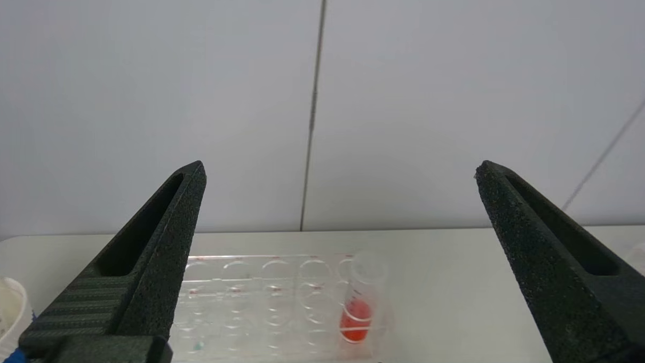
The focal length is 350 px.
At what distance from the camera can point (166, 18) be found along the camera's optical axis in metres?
0.295

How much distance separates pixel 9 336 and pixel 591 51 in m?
0.601

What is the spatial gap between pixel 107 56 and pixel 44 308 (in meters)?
0.273

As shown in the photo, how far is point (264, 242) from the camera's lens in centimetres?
45.1

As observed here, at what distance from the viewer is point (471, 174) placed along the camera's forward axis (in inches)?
18.29

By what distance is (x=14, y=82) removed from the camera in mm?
308

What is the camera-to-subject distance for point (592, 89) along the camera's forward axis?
0.407 meters

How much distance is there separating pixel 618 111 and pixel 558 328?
0.487 m

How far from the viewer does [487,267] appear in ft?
1.570

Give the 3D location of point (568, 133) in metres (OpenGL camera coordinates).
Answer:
(0.315, 0.062, -0.444)

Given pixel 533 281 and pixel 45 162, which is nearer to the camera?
pixel 533 281

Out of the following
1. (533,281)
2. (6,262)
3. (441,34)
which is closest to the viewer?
(533,281)

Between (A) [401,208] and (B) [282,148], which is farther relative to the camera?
(A) [401,208]

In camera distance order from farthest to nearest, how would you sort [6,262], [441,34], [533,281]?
1. [6,262]
2. [441,34]
3. [533,281]

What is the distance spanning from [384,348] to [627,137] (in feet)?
1.381

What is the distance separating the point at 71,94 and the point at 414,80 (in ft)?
1.125

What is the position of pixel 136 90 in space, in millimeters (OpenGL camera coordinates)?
(-181, 89, -328)

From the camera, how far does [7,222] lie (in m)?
0.403

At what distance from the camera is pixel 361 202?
46.4cm

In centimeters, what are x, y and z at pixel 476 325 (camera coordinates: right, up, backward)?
(18.0, -16.9, -40.5)

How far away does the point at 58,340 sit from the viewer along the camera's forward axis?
59mm

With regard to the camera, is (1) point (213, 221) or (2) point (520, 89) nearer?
(2) point (520, 89)

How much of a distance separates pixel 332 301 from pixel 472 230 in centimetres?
27.1
